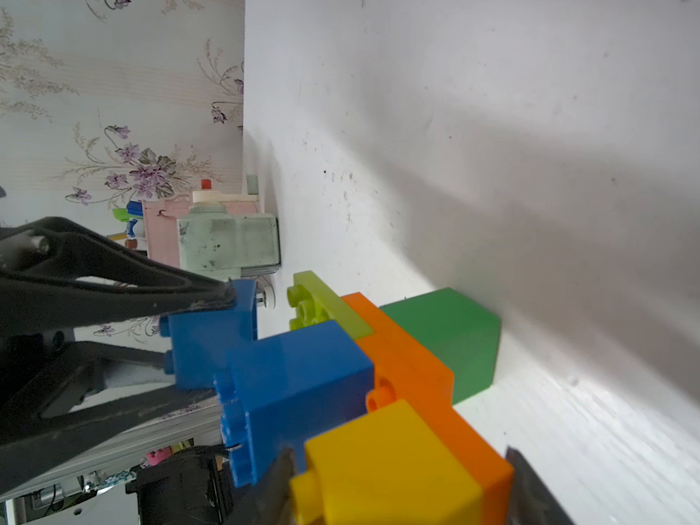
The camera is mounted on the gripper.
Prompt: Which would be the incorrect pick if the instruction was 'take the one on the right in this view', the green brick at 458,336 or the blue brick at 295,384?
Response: The blue brick.

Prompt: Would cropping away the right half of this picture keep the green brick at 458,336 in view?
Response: No.

